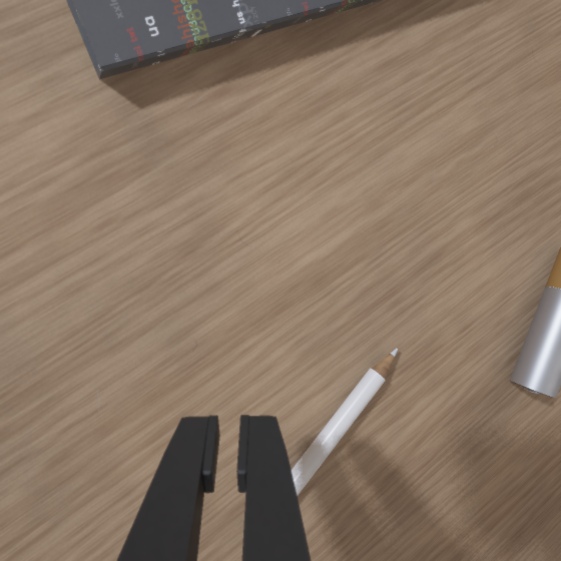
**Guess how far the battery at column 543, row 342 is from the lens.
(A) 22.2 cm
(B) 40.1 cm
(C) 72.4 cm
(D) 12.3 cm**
(A) 22.2 cm

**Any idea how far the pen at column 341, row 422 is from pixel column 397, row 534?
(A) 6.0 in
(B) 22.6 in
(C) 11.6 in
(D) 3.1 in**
(D) 3.1 in

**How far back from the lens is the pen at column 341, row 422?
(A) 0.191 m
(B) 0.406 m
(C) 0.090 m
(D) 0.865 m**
(A) 0.191 m

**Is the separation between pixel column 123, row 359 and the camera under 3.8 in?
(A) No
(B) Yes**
(A) No

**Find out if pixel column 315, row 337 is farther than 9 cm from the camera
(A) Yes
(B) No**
(A) Yes

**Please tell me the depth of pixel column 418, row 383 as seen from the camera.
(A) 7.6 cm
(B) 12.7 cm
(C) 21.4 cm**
(C) 21.4 cm

